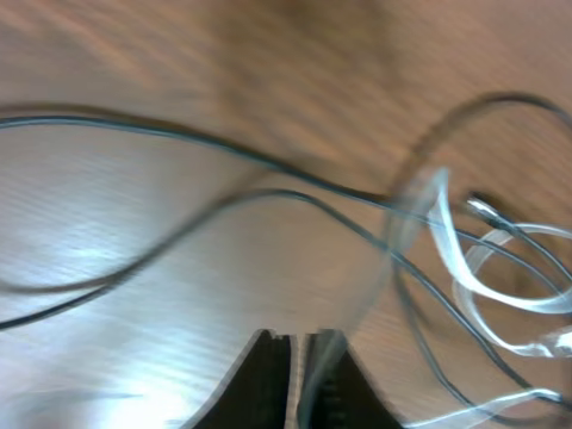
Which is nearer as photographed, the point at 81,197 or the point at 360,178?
the point at 81,197

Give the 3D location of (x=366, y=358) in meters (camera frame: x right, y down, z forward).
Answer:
(0.062, 0.110, 0.294)

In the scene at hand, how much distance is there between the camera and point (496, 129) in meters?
0.279

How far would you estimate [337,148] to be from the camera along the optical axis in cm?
25.2

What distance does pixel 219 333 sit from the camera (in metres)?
0.259

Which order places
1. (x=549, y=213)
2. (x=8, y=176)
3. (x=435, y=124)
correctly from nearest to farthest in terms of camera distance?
(x=8, y=176)
(x=435, y=124)
(x=549, y=213)

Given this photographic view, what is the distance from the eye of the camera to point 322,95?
24.2cm

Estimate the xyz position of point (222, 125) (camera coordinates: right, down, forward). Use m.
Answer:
(-0.038, -0.053, 0.231)

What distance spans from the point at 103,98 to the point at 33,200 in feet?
0.222

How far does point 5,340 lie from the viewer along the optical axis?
0.226 meters

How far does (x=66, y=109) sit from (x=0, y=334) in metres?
0.135

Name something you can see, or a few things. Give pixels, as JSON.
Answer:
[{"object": "white cable", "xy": [536, 305]}, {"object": "black cable", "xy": [157, 131]}]

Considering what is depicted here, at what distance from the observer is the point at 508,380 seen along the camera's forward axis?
33.9 centimetres

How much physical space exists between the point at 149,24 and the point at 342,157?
0.136m

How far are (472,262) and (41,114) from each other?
30.5 cm

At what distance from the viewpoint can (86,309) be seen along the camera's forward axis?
0.768ft

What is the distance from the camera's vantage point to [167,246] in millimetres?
238

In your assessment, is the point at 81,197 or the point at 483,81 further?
the point at 483,81
